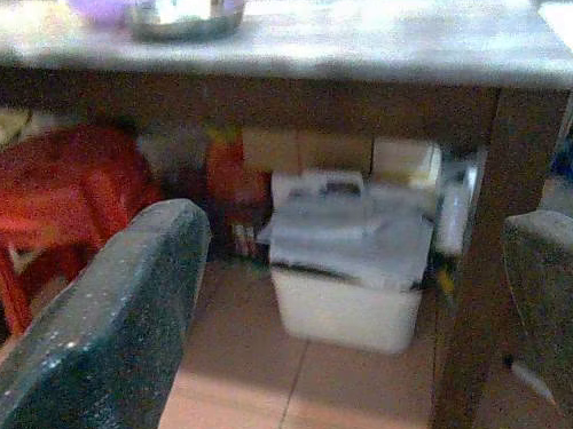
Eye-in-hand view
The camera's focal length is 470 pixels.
Does the white bin at pixel [343, 264] lie beyond 63 cm of the camera? (yes/no)

Yes

I'd like the distance from the camera to the point at [346, 292]. Give it in centimeters.

Around 94.9 cm

Which one's nearer, the point at [539, 200] or the point at [234, 150]?

The point at [539, 200]

Tell me how far into the scene the point at [469, 365] sits, measured from the camera. Give it in centimeters.

Around 69.0 cm

Which one is less deep in the scene, the point at [334, 72] or the point at [417, 197]?

The point at [334, 72]

Determine the distance from the white bin at pixel [343, 264] to the point at [469, 365]. Give it in centimeters.

Around 30.1 cm

Please tell me the depth of the point at [496, 200] as seen from the camera. Give it in centimeters.

Around 50.7 cm

